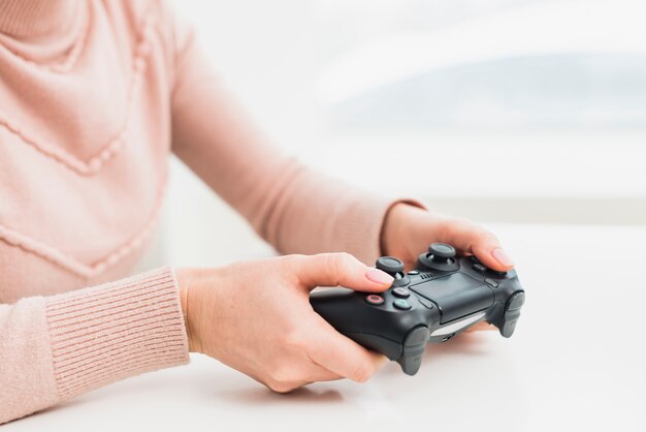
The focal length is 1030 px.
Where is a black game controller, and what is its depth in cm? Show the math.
Location: (423, 305)
Edges: (328, 321), (522, 288)
Size in the image = √((522 − 328)² + (321 − 288)²) = 197 px
Actual size ≈ 12.8 cm
Depth = focal length × actual size / size in the image = 1030 × 12.8 / 197 = 66.9 cm
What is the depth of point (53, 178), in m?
0.853
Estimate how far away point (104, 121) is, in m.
0.903
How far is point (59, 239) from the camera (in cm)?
84.7
